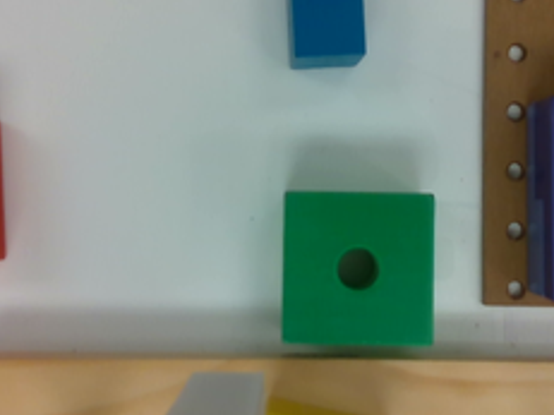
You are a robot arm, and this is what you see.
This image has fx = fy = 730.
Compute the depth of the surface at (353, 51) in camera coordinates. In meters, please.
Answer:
0.290 meters
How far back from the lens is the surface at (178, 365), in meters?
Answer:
0.302 meters
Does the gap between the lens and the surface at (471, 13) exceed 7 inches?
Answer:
yes
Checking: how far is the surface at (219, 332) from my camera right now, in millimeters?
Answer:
319 millimeters
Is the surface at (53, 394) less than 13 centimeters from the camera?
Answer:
no
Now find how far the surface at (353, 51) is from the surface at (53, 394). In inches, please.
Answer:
7.2 inches
